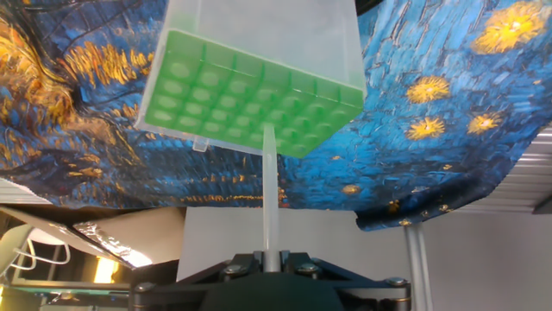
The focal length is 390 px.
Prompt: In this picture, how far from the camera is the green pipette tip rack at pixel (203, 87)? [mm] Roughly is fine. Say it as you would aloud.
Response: Two hundred twenty-four millimetres.

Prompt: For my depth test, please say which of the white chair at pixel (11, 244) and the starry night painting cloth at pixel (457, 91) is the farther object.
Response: The white chair.

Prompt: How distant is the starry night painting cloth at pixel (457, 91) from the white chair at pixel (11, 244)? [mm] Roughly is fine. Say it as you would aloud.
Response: Three thousand four hundred forty-five millimetres.

